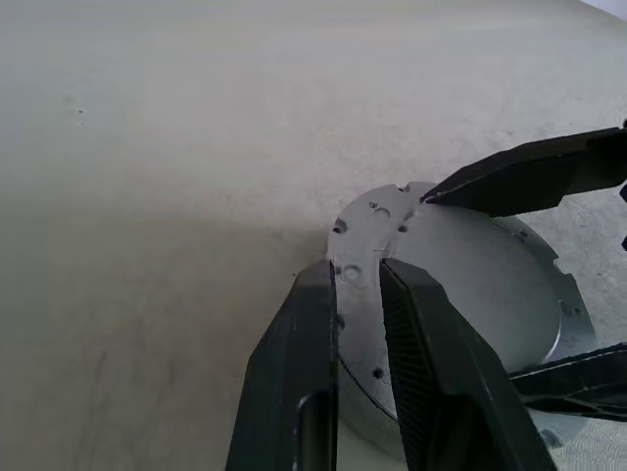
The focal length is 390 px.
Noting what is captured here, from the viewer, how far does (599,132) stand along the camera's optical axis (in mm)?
131

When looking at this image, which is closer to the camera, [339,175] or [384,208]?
[384,208]

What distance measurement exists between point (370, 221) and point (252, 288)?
51 millimetres

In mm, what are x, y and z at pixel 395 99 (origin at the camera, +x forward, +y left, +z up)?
(258, -55, 92)

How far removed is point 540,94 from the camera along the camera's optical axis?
0.299 m

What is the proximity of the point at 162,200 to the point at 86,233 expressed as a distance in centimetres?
3.2

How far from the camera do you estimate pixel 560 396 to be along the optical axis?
0.094 m

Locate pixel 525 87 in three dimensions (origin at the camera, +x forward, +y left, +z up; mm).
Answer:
(303, -168, 118)

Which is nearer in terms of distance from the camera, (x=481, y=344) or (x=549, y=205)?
(x=481, y=344)

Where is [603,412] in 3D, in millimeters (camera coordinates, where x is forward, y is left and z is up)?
(93, -71, -43)

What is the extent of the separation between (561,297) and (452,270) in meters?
0.036

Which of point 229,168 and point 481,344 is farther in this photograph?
point 229,168

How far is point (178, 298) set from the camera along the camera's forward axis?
138mm

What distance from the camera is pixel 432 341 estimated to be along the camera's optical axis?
6.6cm

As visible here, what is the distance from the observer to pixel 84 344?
121 mm

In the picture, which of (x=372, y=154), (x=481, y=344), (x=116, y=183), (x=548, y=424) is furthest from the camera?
(x=372, y=154)

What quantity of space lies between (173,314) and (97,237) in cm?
4.6

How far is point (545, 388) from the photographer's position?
95 millimetres

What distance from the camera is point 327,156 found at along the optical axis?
0.676ft

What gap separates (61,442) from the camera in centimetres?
10.4

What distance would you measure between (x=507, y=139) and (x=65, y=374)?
26.1cm

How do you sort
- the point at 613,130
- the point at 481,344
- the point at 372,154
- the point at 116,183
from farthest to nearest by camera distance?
the point at 372,154 > the point at 116,183 > the point at 613,130 > the point at 481,344

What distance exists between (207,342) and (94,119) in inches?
5.35
